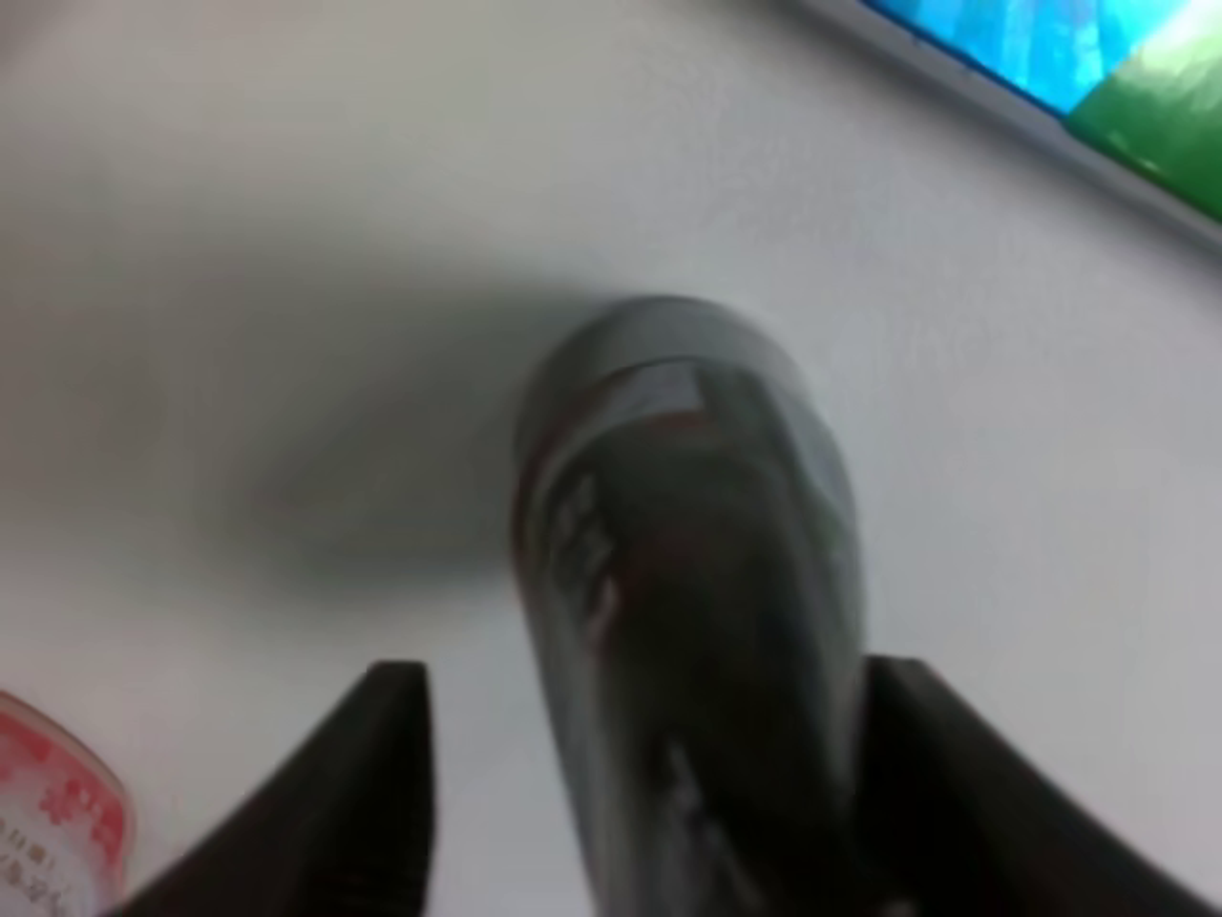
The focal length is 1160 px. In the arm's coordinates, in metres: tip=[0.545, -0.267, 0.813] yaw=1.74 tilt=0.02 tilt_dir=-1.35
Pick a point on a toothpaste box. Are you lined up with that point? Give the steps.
Toothpaste box: at (1068, 58)
Going straight down, the gripper lands at: (624, 475)
Offset right in the picture ~ 0.043 m
Offset up in the picture ~ 0.067 m
Picture right, in the arm's axes = (cos(yaw), sin(yaw)) = (cos(1.74), sin(1.74)) = (-0.168, 0.986)
Picture up, in the arm's axes = (-sin(yaw), cos(yaw)) = (-0.986, -0.168)
Move = offset right * picture right + offset up * picture up = 0.043 * (-0.168, 0.986) + 0.067 * (-0.986, -0.168) = (-0.073, 0.031) m
New position = tip + move = (0.545, -0.267) + (-0.073, 0.031) = (0.472, -0.236) m
Length of the move = sqrt((-0.073)**2 + 0.031**2) = 0.079 m
Lined up (within 0.02 m)? 0.079 >= 0.02, so no
